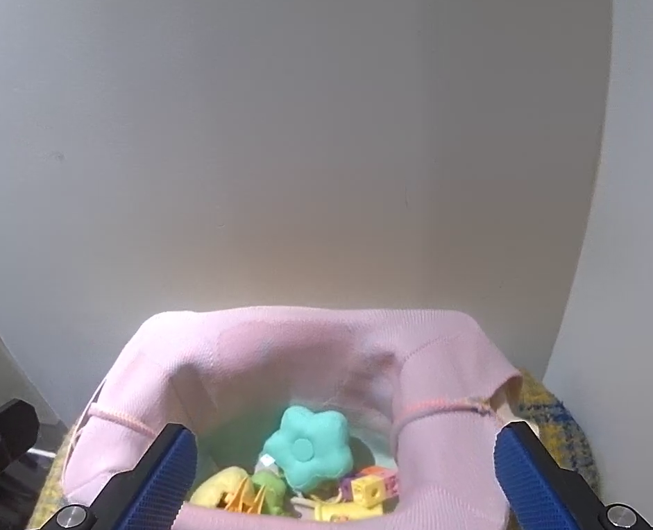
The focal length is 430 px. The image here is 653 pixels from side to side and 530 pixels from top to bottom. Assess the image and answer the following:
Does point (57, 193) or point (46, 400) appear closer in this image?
point (57, 193)

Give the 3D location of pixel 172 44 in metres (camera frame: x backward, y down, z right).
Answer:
(-0.332, -0.204, -0.140)

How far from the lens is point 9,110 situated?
368 millimetres

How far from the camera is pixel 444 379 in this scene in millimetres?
269

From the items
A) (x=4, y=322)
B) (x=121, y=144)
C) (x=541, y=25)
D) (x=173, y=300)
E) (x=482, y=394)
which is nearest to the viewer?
(x=482, y=394)

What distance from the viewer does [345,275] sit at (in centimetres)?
46.2

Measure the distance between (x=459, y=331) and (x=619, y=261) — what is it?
0.182m

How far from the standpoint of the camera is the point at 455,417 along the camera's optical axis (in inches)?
9.65

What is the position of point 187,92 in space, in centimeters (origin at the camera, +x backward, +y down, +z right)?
(-35.9, -16.3, -13.0)

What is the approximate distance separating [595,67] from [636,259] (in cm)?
17.8

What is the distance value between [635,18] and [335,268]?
392mm

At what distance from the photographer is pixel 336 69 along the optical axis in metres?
0.339

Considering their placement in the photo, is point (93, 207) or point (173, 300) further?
point (173, 300)

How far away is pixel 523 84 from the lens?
0.323 meters

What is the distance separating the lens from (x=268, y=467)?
35.3 centimetres

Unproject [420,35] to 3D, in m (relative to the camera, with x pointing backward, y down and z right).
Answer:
(-0.314, -0.196, 0.075)

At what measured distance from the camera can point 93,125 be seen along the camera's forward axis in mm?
378

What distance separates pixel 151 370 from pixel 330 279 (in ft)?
0.730

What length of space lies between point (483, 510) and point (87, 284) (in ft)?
1.699

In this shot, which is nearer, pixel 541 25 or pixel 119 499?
pixel 119 499

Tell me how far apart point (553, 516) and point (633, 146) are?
0.344 metres

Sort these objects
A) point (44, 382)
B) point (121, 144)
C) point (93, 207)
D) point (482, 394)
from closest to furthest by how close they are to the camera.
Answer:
1. point (482, 394)
2. point (121, 144)
3. point (93, 207)
4. point (44, 382)

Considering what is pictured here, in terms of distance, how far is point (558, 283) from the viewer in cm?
43.3
